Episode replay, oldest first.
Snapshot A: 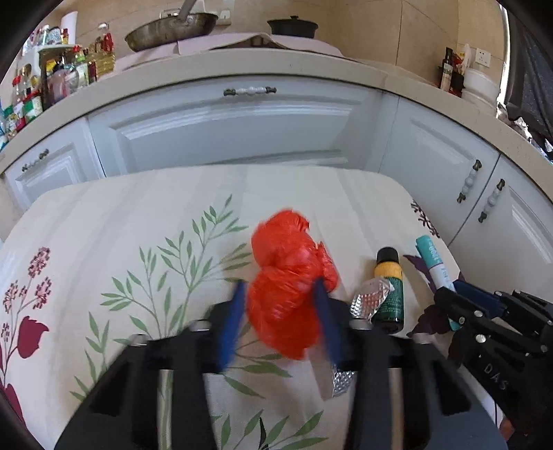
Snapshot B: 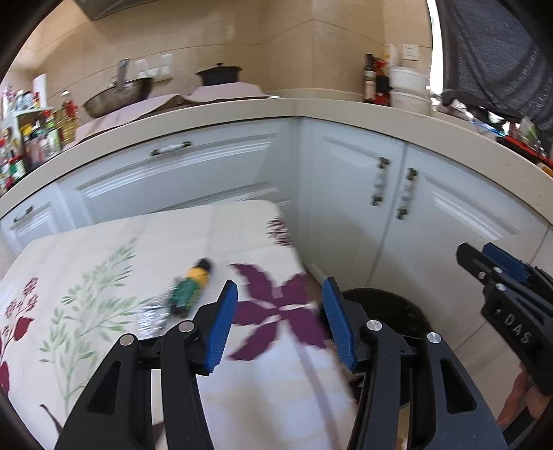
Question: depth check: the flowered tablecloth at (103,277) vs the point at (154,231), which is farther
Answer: The point at (154,231)

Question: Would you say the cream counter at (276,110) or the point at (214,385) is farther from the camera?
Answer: The cream counter at (276,110)

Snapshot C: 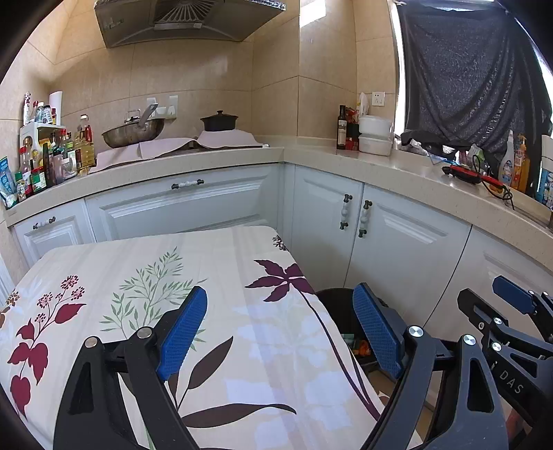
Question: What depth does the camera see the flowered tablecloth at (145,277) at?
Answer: Approx. 13.3 inches

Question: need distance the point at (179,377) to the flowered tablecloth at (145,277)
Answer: Approx. 8.9 inches

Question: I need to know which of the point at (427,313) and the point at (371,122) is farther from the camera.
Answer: The point at (371,122)

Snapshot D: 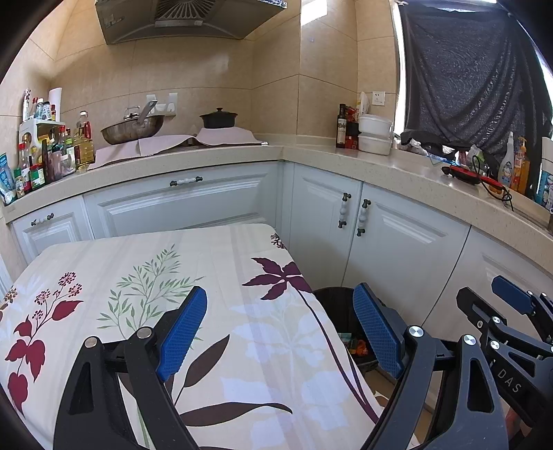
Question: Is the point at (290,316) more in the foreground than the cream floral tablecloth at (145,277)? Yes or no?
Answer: Yes

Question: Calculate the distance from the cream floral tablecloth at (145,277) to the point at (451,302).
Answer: Approx. 28.1 inches

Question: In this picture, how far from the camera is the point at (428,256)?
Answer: Approx. 17.8 inches

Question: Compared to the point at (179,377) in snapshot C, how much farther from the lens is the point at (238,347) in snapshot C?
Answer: Approx. 2.0 inches

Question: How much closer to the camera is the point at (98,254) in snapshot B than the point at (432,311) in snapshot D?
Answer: 7.7 inches

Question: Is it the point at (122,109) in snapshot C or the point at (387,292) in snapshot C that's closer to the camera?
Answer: The point at (387,292) in snapshot C

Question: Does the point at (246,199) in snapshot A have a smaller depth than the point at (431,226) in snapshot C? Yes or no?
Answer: Yes

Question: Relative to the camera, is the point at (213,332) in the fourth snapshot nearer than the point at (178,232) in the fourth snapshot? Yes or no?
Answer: Yes

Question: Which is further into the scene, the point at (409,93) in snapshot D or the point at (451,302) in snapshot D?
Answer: The point at (409,93) in snapshot D

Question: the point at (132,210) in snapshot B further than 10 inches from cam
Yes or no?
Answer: Yes

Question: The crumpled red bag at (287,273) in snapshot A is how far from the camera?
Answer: Approx. 4.4 inches

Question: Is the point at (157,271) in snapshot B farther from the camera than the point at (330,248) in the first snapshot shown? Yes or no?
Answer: Yes

